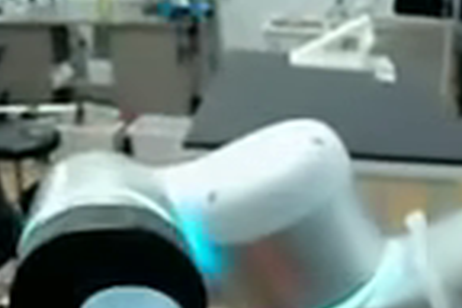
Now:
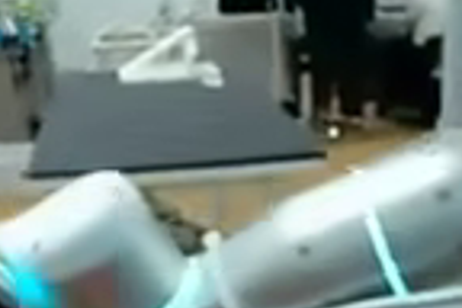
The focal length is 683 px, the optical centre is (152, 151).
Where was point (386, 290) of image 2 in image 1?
out of view
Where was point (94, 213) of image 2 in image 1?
[288, 165]
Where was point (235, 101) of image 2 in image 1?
[407, 98]
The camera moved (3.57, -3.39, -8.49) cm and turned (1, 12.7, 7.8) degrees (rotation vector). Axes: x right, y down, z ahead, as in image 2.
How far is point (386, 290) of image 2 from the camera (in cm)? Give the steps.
In image 1: out of view, so can't triangulate
Depth ≈ 41.9 cm
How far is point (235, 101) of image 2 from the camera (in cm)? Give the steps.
In image 1: (407, 98)
Lens distortion: too large to triangulate
Depth ≈ 209.0 cm
